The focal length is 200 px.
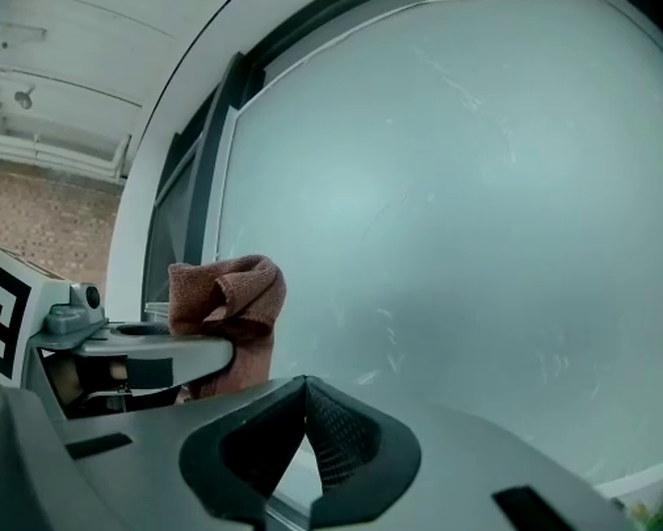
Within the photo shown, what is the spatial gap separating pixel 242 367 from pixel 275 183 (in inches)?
19.43

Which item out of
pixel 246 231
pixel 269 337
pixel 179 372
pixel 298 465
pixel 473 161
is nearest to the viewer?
pixel 179 372

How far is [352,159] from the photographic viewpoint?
390 millimetres

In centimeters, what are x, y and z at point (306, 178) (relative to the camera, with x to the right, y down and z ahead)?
(-5.5, -20.6, 44.8)

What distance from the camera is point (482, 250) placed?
0.251 m

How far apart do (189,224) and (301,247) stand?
0.434 m

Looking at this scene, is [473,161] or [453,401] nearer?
[453,401]

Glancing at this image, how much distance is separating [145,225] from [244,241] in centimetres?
120.5

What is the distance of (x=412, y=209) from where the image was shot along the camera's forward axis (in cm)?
31.3

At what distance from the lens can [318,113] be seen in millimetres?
471

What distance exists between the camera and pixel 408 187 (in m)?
0.321

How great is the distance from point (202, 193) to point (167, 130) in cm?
143.2

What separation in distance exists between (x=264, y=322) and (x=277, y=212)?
405 mm

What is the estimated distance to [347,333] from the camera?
13.17 inches

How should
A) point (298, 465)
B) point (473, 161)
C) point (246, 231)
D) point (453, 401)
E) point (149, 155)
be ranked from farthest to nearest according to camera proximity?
point (149, 155) → point (246, 231) → point (298, 465) → point (473, 161) → point (453, 401)

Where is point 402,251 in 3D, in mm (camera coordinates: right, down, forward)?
(113, -23, 312)

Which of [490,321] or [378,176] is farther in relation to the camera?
[378,176]

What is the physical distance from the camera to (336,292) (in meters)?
0.359

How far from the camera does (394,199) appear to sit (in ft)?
1.087

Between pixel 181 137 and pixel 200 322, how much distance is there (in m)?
1.995

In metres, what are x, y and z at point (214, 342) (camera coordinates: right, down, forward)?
(-0.079, 0.052, 0.114)

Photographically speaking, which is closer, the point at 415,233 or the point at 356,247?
the point at 415,233

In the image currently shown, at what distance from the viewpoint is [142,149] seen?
1.054 meters
